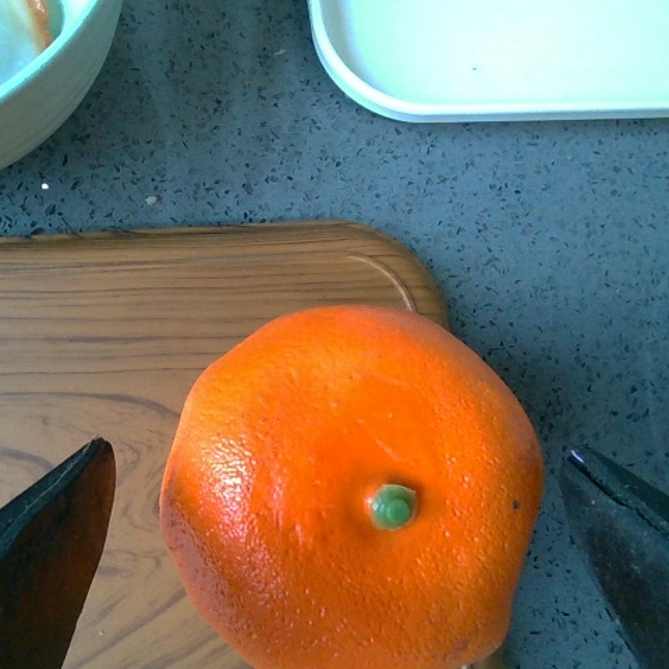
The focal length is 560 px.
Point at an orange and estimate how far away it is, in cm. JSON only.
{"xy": [354, 477], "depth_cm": 9.0}
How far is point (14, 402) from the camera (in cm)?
14.7
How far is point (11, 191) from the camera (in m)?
0.17
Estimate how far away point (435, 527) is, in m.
0.09
